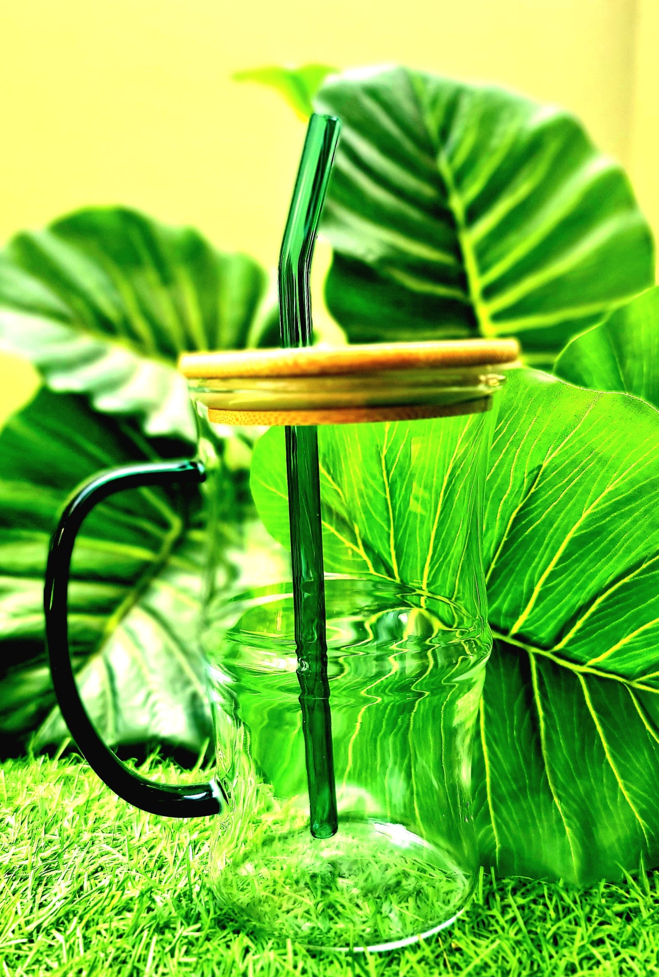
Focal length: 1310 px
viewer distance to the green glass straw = 0.324 m
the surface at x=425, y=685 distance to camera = 0.339 m
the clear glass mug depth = 0.340 m
